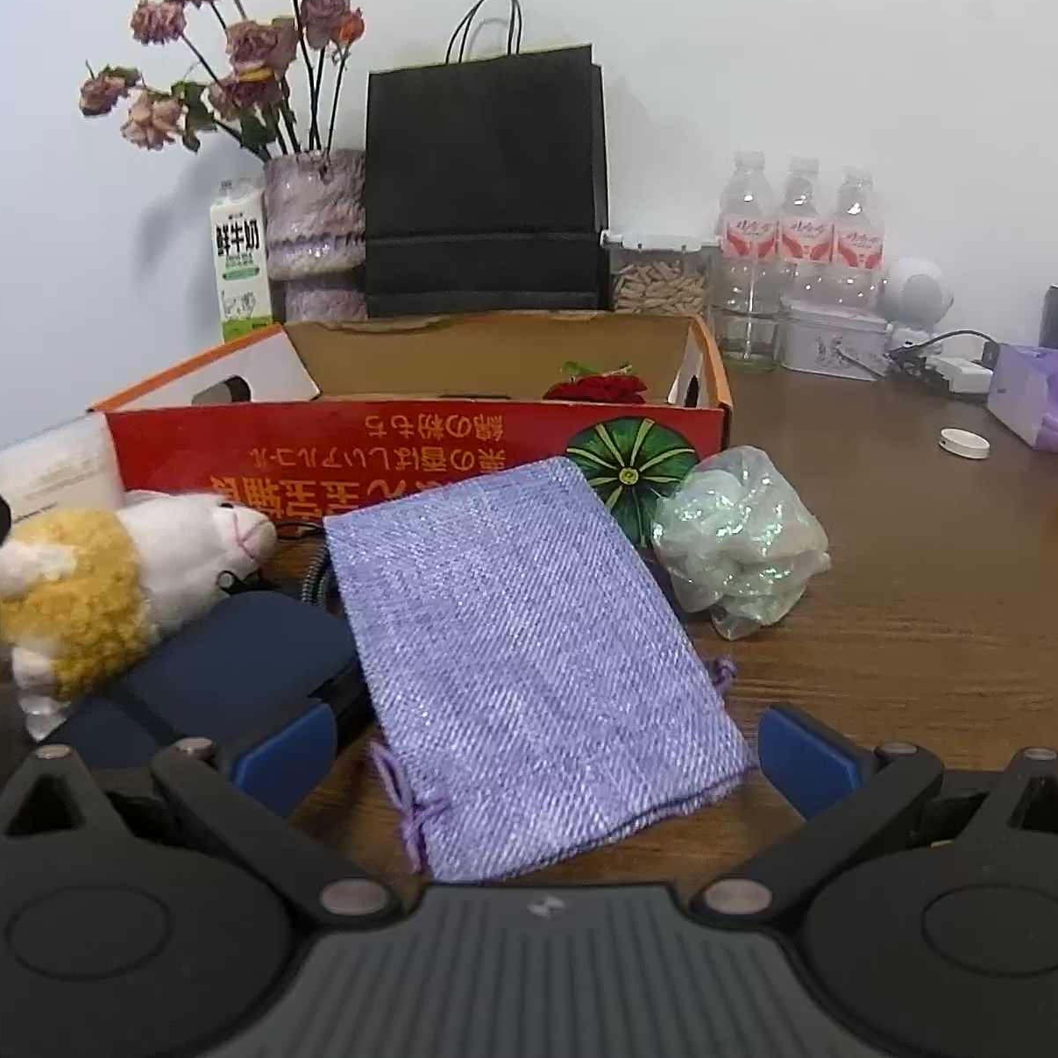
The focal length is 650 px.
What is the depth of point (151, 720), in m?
0.147
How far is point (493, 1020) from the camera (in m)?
0.040
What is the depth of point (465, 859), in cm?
14.3
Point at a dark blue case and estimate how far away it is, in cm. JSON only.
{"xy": [216, 682], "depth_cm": 16.3}
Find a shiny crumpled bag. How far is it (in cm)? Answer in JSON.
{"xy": [742, 537], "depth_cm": 20.8}
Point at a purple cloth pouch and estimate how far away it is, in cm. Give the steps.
Position in the image: (531, 664)
Endpoints: (375, 710), (680, 624)
Span in the image = sqrt((680 - 375)^2 + (710 - 624)^2) = 317 px
True span ≈ 9.3 cm
Distance = focal length * true span / span in the image = 650 * 9.3 / 317 = 19.1 cm
